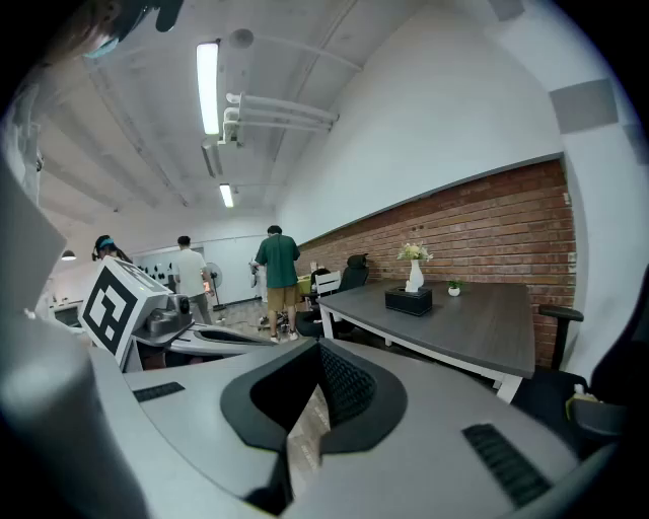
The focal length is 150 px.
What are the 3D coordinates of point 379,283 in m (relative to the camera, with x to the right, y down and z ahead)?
(0.532, 0.186, 1.364)

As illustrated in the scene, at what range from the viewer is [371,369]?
6.5 cm

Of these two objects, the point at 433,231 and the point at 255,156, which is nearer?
the point at 433,231

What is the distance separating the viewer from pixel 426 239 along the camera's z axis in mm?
1087

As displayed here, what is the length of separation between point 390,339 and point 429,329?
0.517 ft

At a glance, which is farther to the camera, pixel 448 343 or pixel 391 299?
pixel 391 299

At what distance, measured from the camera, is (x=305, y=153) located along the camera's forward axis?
8.069 feet

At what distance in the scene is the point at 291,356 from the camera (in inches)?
3.25

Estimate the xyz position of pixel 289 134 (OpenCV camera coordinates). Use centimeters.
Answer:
(-54.1, -214.4, 208.4)

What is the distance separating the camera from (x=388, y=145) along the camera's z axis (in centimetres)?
106.1

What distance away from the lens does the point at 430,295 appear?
627mm

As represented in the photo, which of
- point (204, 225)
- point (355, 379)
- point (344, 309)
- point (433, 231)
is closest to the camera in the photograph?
point (355, 379)

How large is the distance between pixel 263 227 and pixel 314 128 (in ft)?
12.205

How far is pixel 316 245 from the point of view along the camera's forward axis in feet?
9.628

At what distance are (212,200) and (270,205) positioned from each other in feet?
6.109

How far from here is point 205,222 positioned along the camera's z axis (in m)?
3.997

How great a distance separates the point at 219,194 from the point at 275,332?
405.0cm

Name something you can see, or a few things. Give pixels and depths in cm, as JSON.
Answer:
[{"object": "tissue box", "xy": [408, 299], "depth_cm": 64.0}]
